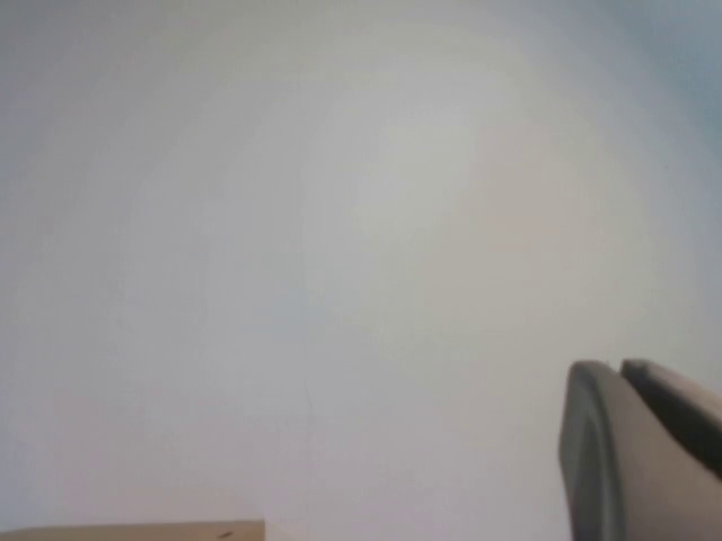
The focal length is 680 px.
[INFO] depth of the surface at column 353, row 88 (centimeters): 76.2
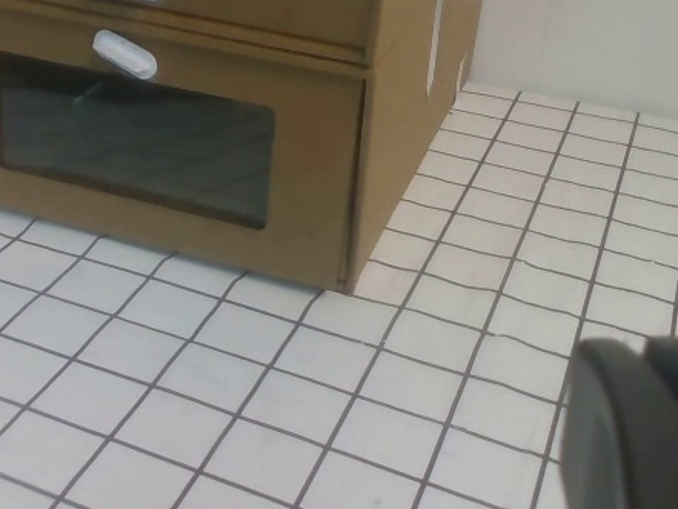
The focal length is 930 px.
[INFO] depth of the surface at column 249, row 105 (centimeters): 50.3
